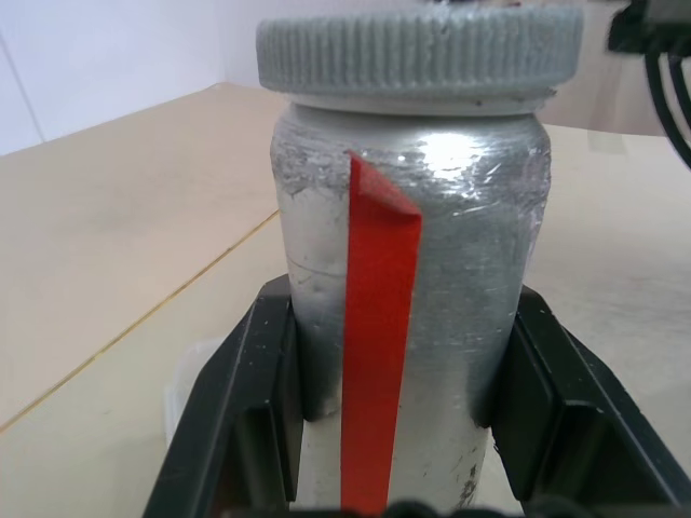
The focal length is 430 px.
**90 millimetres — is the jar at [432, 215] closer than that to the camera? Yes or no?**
yes

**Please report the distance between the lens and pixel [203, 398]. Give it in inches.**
2.4 inches

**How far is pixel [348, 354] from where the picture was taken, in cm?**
6.3 centimetres

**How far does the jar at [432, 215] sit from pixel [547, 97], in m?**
0.024 metres

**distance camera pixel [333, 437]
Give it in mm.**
79 millimetres

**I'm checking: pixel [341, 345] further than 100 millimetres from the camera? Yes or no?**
no

